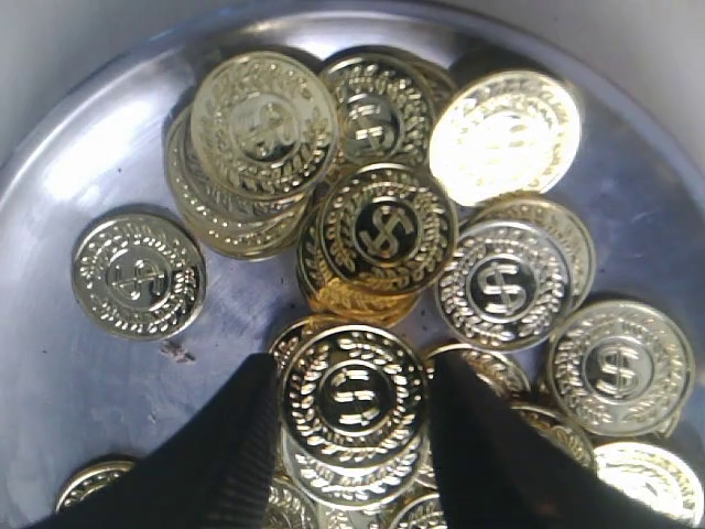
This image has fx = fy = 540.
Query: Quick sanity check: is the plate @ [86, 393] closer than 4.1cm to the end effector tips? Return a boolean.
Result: false
